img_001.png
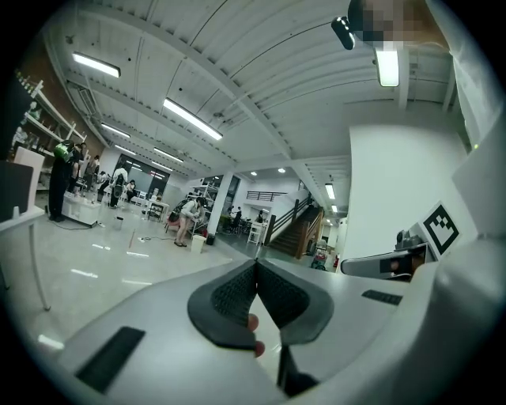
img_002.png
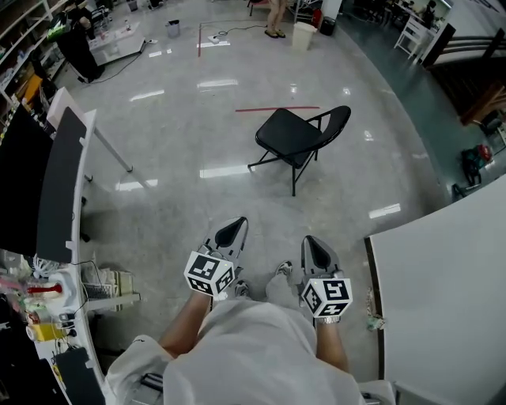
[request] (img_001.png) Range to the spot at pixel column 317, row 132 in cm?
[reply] 184 cm
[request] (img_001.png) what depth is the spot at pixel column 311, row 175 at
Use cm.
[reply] 341 cm
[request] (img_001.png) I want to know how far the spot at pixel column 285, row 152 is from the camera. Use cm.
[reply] 242 cm
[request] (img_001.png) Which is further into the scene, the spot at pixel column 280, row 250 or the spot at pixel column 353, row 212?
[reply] The spot at pixel column 280, row 250
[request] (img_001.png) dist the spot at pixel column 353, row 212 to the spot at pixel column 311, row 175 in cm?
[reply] 280 cm
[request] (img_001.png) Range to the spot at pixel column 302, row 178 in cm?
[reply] 334 cm
